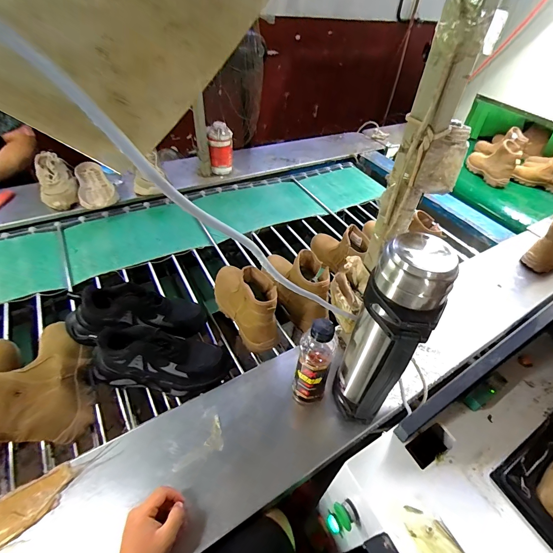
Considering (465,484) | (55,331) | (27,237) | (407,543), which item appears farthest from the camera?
(27,237)

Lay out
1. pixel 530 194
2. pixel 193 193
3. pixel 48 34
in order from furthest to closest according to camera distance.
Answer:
pixel 530 194 > pixel 193 193 > pixel 48 34

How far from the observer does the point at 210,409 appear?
622 millimetres

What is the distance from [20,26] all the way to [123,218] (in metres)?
0.968

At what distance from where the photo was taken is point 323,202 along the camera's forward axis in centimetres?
128.1

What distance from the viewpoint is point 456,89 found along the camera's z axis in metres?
0.355

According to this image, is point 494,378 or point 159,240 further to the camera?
point 159,240

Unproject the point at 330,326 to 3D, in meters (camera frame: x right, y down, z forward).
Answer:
(0.092, 0.083, 0.506)

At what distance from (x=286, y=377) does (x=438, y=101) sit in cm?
55.7

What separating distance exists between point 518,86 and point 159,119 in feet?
6.540

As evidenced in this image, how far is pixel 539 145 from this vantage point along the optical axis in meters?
1.527

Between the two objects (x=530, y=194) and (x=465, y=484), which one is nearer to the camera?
(x=465, y=484)

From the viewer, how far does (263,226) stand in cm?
108.7

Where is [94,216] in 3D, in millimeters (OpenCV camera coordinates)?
(-560, -187, 1019)

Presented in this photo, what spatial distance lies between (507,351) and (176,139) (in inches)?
86.58

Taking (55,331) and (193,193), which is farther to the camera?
(193,193)

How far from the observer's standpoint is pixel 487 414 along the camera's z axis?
0.486m

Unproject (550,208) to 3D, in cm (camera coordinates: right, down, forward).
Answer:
(125.1, -30.7, 130.7)

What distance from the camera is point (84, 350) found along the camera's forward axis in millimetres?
679

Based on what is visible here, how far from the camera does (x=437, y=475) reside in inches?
16.79

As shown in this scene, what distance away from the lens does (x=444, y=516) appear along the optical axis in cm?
40.0

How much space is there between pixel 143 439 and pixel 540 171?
181.8 centimetres

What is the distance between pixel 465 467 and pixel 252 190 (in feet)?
3.609
